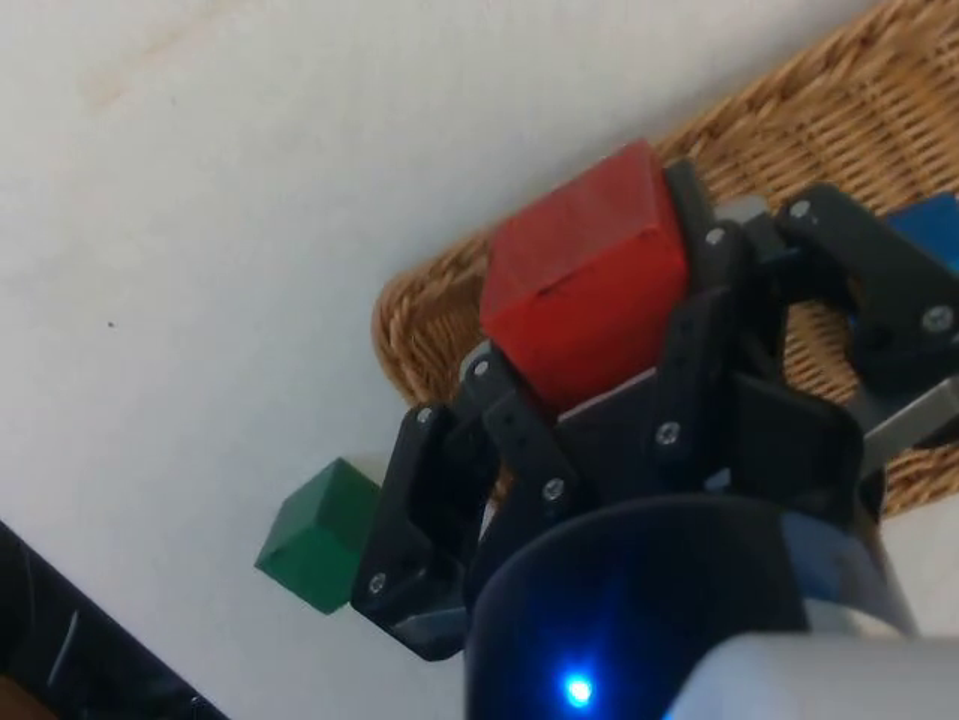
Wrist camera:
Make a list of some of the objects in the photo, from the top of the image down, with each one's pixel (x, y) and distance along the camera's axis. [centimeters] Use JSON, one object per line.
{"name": "wicker basket", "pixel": [871, 110], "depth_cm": 33.3}
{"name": "green cube", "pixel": [313, 548], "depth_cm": 44.6}

